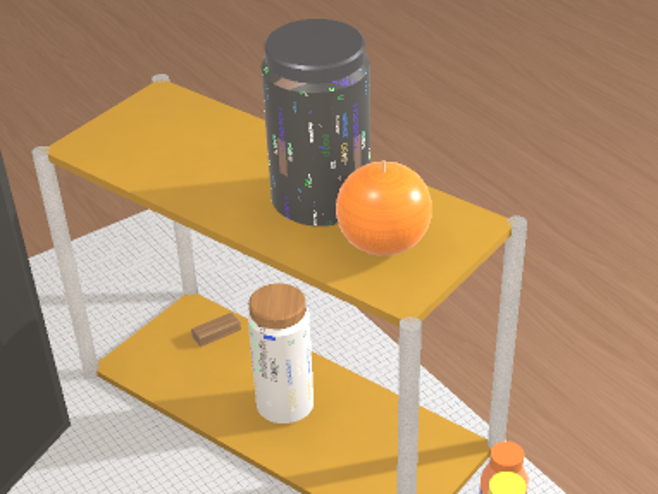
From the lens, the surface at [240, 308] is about 139 cm away.
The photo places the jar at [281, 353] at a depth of 116 cm.
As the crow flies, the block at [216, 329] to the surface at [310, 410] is 16 cm.
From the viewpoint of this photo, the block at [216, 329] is 133 cm away.
